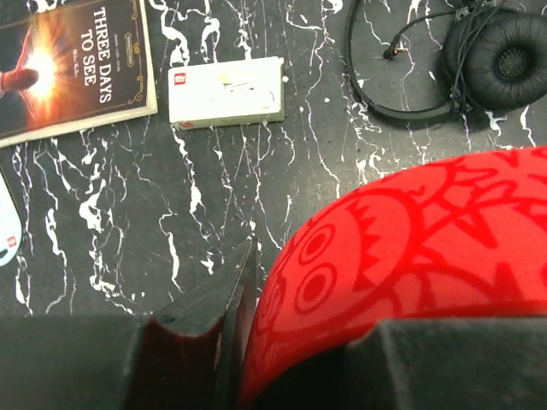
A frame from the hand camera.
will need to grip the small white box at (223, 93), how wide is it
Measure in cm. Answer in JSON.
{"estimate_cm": 5.9}
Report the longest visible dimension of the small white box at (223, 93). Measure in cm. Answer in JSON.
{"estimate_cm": 11.4}
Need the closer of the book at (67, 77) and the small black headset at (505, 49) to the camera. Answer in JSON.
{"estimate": "small black headset"}
